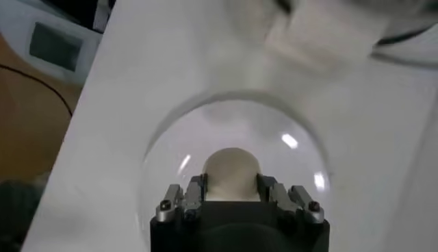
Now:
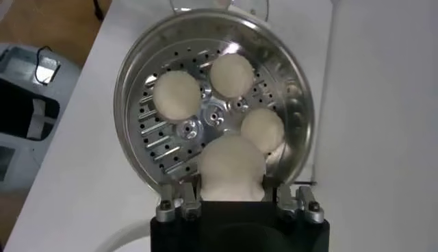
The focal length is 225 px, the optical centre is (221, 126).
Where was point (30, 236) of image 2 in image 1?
[107, 82]
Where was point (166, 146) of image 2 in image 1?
out of view
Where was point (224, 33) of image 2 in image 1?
out of view
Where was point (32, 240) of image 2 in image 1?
[109, 86]
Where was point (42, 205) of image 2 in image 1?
[117, 51]
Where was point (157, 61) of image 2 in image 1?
out of view
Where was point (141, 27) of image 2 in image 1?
out of view
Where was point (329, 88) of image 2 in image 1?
out of view
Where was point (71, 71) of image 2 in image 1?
out of view
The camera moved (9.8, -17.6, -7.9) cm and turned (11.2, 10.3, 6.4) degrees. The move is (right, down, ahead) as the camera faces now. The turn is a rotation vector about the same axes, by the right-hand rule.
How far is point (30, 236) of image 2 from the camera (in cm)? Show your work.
Match in image 1: (107, 82)
Lens distortion: small
Corrected for the turn = (107, 82) rotated by (-11.2, -10.3, -6.4) degrees = (50, 141)
Disparity in y = 141 − 236 = -95 px
Pixels from centre = 141 − 126 = 15 px
Depth = (focal length × move down − pixels from centre × move ahead) / disparity = (225 × (-17.6) − 15 × (-7.9)) / (-95) = (-3960 − (-118.5)) / (-95) = -3841.5 / (-95) = 40.4 cm
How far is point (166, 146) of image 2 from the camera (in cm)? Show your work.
Match in image 1: out of view, so can't triangulate
Depth by eye ≈ 35.5 cm
